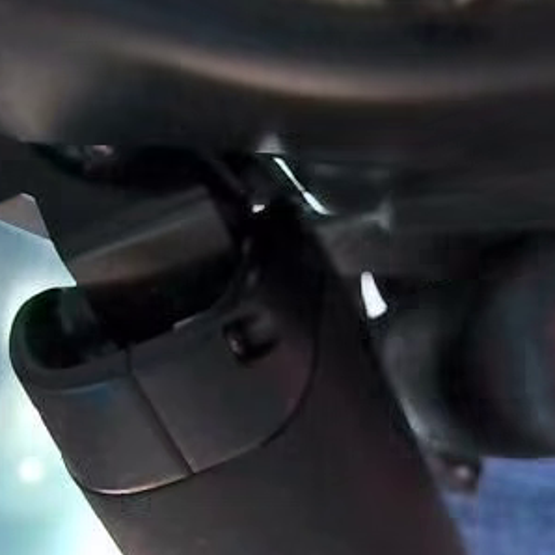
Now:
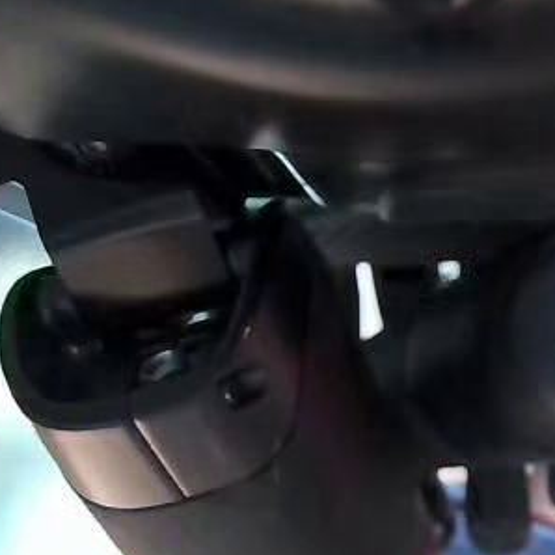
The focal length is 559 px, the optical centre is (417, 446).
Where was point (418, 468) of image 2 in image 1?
moved
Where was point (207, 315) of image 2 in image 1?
moved
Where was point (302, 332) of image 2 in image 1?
on the gripper
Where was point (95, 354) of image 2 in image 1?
on the gripper
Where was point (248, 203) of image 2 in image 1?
on the gripper
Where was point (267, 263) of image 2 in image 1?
on the gripper
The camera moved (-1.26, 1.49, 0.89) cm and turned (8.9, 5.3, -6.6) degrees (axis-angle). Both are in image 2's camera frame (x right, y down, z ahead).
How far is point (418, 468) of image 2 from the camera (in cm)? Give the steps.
Same point in image 1: it moved, so can't triangulate
Depth by eye ≈ 8.3 cm
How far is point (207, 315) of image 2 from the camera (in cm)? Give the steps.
Same point in image 1: it moved, so can't triangulate
Depth by eye ≈ 6.2 cm
